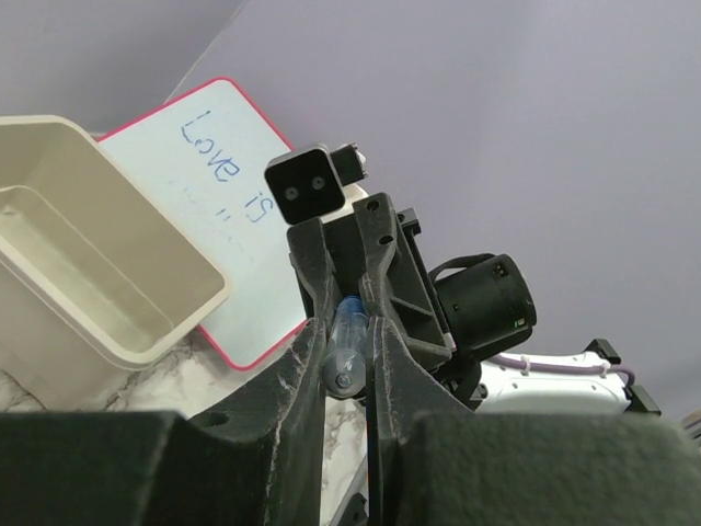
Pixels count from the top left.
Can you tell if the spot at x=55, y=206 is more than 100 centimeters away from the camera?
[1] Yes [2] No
2
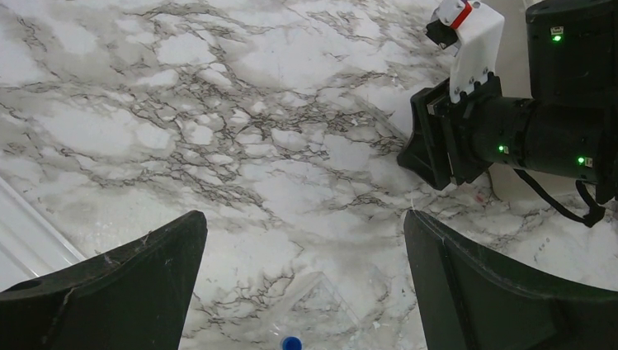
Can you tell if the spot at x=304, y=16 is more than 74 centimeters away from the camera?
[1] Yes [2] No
2
